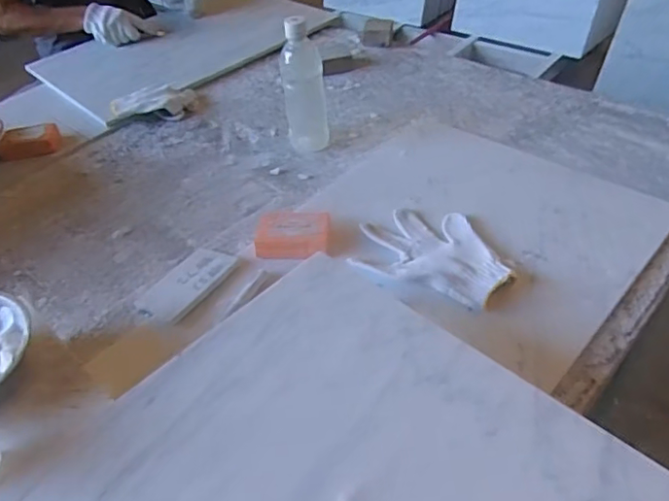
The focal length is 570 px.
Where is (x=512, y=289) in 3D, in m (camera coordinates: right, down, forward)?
(0.202, 0.045, 0.666)

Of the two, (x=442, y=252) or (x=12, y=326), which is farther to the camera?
(x=442, y=252)

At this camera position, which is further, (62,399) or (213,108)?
(213,108)

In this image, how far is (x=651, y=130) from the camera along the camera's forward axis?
91.0 cm

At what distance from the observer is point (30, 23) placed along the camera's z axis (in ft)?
3.926

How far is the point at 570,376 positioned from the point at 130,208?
24.72 inches

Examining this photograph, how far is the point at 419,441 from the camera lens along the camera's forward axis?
1.450 feet

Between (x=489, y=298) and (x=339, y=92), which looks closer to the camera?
(x=489, y=298)

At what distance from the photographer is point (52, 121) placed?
990 millimetres

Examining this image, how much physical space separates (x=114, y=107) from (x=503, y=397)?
0.845 meters

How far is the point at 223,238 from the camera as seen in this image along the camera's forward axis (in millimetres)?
775

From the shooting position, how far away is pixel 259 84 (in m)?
1.099

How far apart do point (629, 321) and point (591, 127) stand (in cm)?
40.4

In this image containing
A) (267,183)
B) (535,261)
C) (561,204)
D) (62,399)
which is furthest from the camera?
(267,183)

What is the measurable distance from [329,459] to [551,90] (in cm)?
83.6

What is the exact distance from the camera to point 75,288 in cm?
72.3

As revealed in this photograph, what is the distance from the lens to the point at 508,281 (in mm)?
657

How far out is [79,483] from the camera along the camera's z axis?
0.431 m

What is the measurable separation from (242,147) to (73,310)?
1.301 feet

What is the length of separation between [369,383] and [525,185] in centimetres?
45.9

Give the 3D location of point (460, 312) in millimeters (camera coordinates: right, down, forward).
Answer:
(138, 69, 641)

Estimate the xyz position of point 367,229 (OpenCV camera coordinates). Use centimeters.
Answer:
(4.1, -2.7, 74.9)

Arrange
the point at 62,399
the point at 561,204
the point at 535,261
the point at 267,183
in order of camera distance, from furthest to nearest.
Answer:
the point at 267,183
the point at 561,204
the point at 535,261
the point at 62,399
